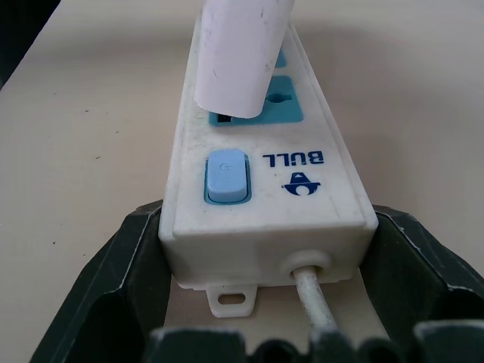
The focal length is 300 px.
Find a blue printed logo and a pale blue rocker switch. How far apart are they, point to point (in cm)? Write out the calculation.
Blue printed logo: at (300, 181), depth ≈ 8.1 cm
Pale blue rocker switch: at (225, 176), depth ≈ 7.9 cm
Gap in the image plane ≈ 2.0 cm
Depth gap = 8.1 − 7.9 = 0.2 cm
Distance = √(gap in the image plane² + depth gap²) = √(2.0² + 0.2²) = 2.0 cm
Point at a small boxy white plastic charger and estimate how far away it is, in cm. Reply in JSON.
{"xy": [236, 53], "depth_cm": 8.1}
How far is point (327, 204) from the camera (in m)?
0.075
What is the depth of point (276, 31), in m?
0.080
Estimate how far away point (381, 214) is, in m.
0.076
